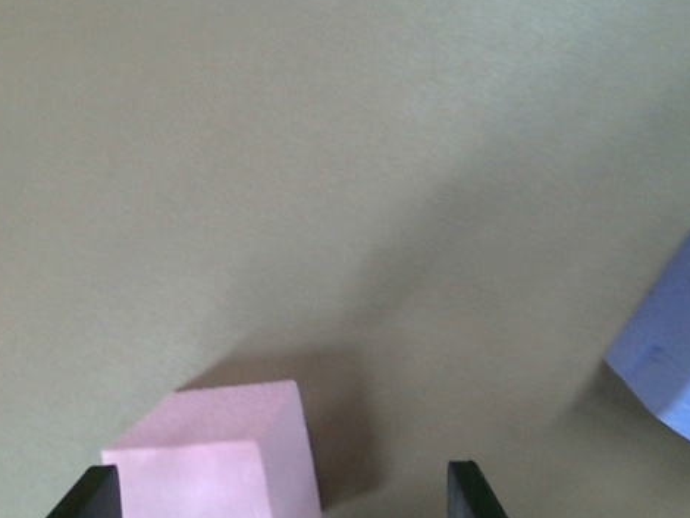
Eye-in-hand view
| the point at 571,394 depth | 9 in |
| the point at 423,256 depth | 9 in |
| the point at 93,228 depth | 10 in |
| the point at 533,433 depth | 9 in |
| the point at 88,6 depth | 9 in |
